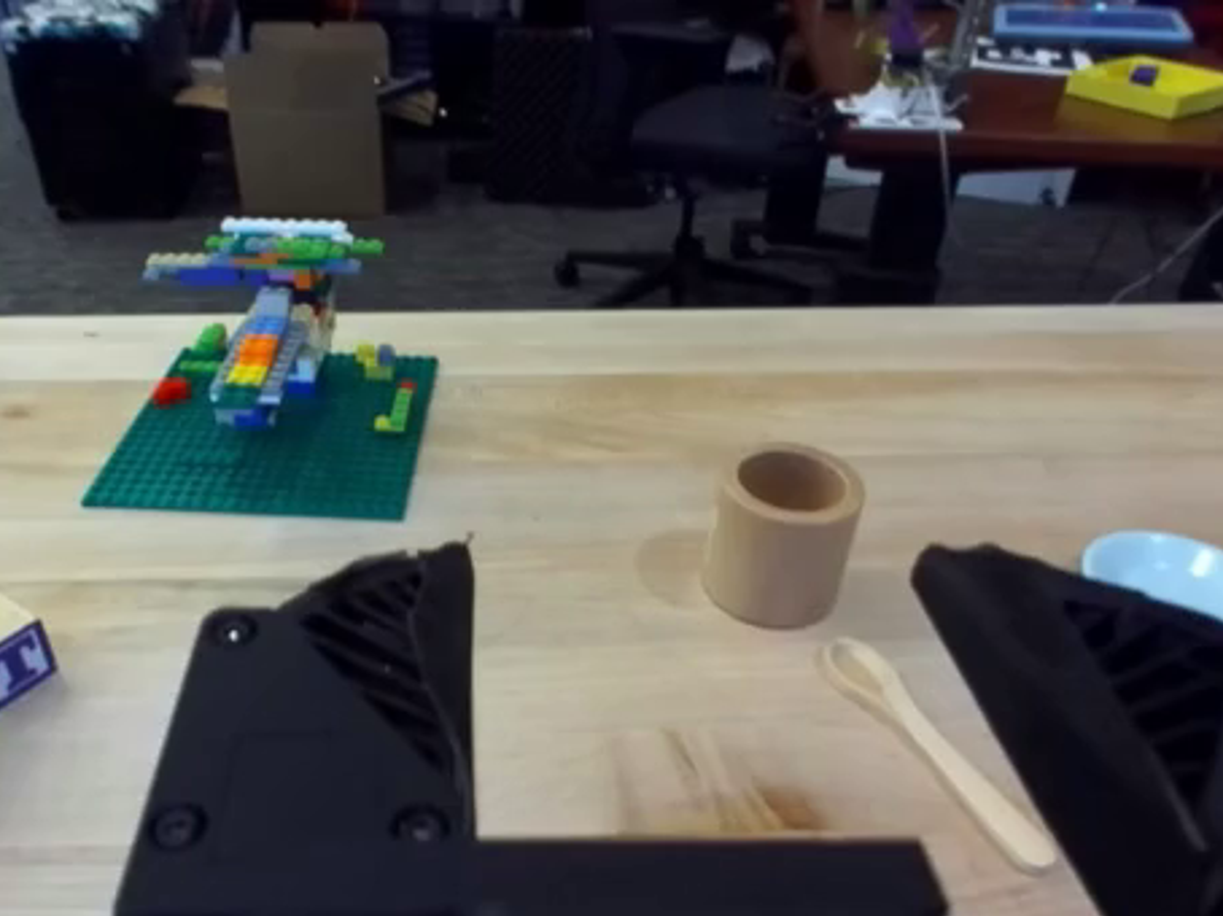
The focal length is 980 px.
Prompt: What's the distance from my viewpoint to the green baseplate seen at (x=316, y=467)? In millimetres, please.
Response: 505 millimetres.

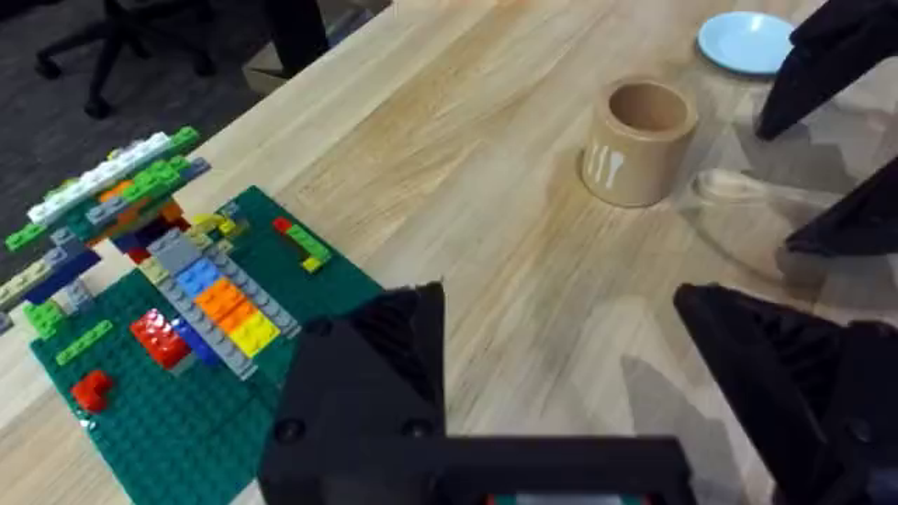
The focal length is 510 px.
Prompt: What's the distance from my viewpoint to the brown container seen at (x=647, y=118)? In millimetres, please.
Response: 323 millimetres.

